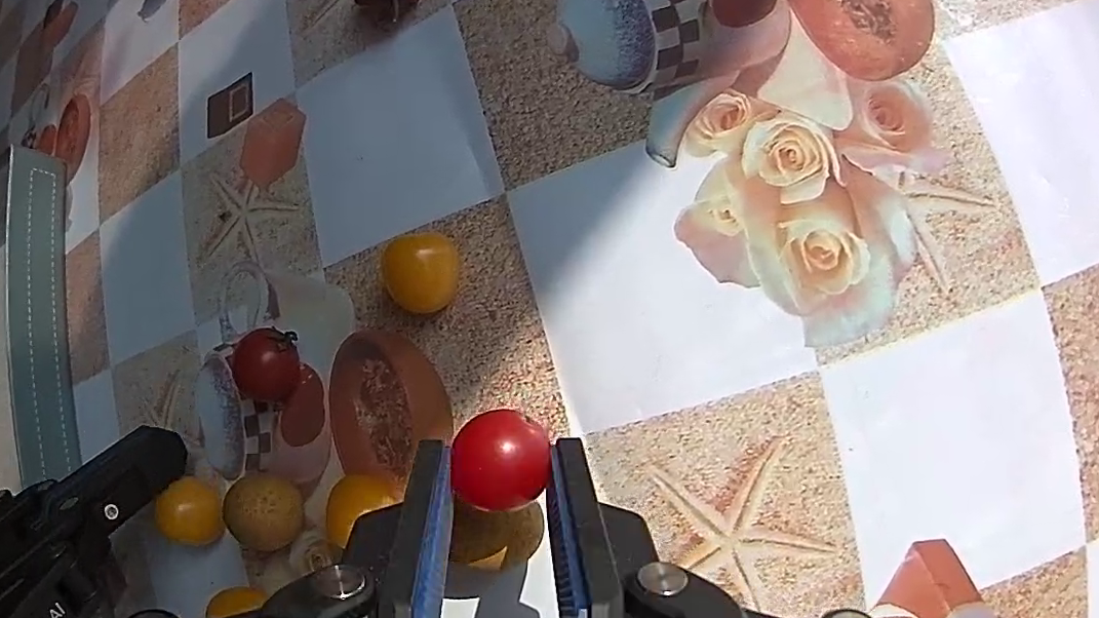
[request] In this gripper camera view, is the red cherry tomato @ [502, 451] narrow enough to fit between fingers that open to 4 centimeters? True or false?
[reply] true
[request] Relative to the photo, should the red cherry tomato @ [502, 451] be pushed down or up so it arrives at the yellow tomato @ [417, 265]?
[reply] up
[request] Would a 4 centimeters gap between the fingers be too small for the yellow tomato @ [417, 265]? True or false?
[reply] false
